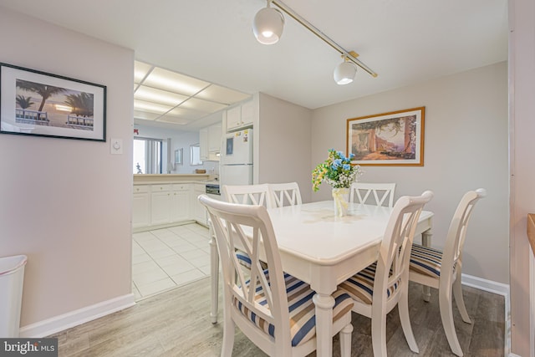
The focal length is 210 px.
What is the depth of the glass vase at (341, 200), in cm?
161.6
